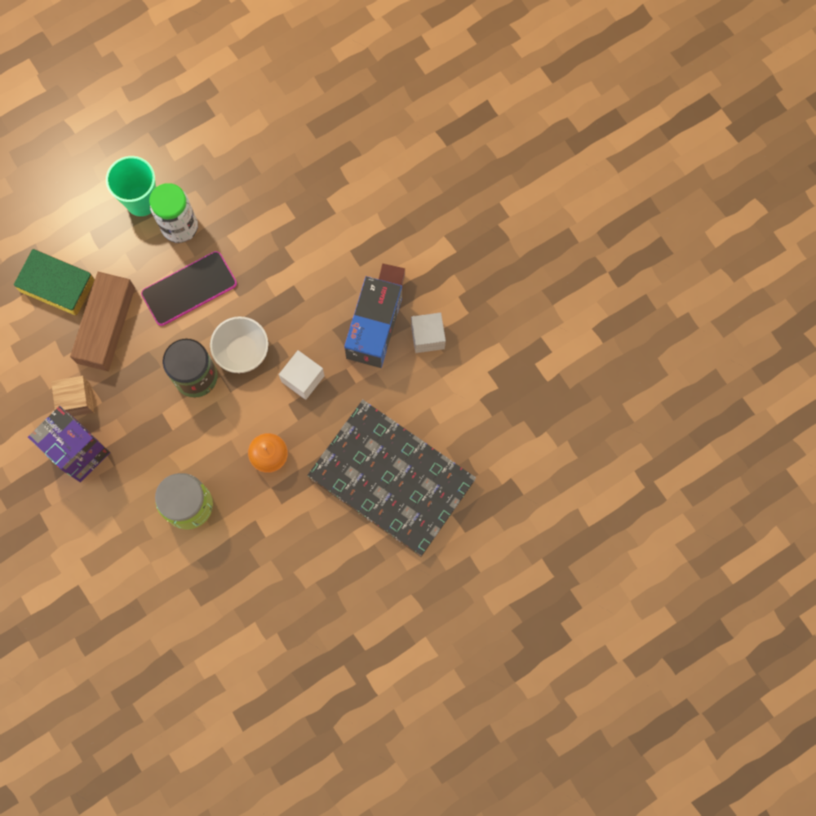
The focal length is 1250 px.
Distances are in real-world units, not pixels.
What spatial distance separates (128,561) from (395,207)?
752 mm

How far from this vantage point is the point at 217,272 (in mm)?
2138

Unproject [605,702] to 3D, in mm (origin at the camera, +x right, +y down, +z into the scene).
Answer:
(314, 470, 1993)

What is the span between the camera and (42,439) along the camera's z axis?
1953 mm

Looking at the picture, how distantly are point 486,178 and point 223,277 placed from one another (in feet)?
1.61

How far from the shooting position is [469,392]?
2.10 metres

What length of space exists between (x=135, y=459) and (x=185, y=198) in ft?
1.44

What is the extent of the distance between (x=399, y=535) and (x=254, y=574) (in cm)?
24.5

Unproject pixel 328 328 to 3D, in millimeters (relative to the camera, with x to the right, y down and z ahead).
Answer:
(-135, -135, 2127)

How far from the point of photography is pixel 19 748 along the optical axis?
77.53 inches

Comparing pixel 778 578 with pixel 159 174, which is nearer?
pixel 778 578

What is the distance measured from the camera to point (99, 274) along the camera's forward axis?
2095 millimetres

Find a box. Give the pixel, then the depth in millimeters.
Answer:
(373, 321), 2049 millimeters

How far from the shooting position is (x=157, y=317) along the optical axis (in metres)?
2.12

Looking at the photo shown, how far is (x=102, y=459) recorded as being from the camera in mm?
2068

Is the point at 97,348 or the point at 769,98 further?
the point at 769,98

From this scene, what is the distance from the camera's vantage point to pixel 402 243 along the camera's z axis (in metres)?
2.16

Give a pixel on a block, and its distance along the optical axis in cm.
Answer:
(427, 332), 207.5 cm
